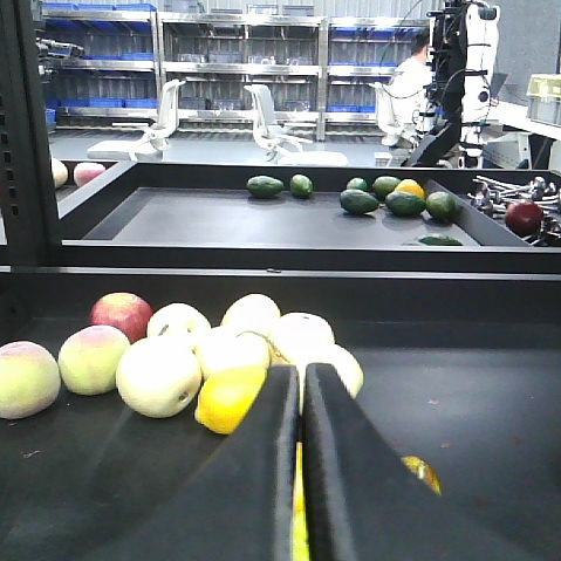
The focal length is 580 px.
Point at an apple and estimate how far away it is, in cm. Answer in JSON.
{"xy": [20, 378], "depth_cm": 58.7}
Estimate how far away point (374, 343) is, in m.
0.782
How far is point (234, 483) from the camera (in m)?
0.074
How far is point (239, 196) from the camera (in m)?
1.519
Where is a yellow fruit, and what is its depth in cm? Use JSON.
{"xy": [227, 394], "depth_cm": 56.2}
